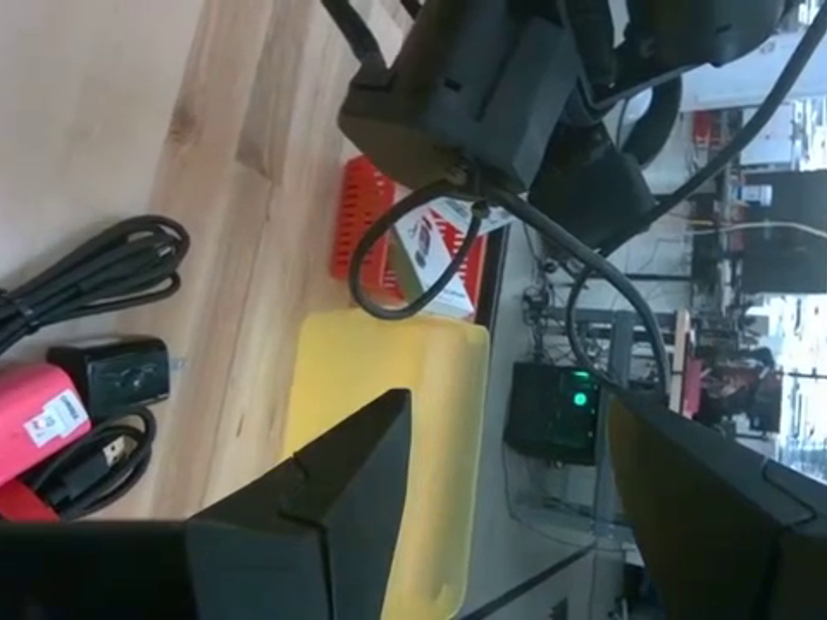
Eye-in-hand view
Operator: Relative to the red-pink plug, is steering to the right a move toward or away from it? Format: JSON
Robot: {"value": "away from"}
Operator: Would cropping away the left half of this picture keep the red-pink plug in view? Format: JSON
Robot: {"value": "no"}
